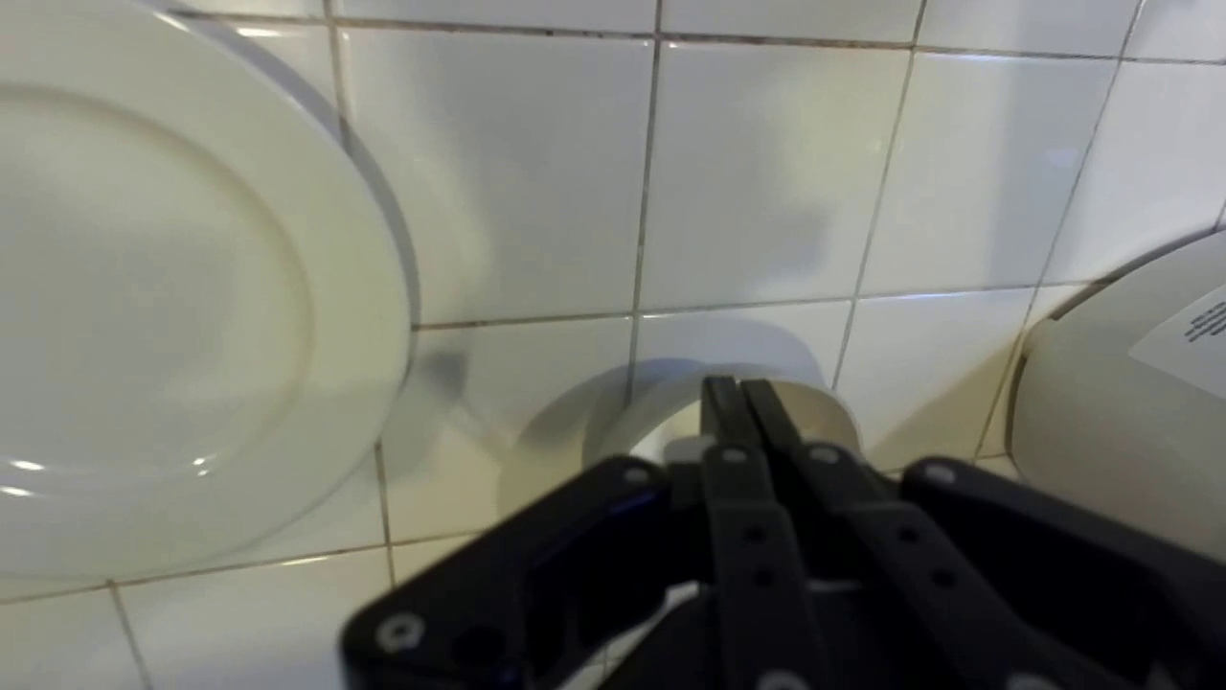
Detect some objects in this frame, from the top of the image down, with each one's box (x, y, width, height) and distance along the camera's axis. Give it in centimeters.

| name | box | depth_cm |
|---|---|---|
| white plate | [0, 0, 409, 576] | 25.0 |
| white plastic container | [1011, 234, 215, 328] | 34.3 |

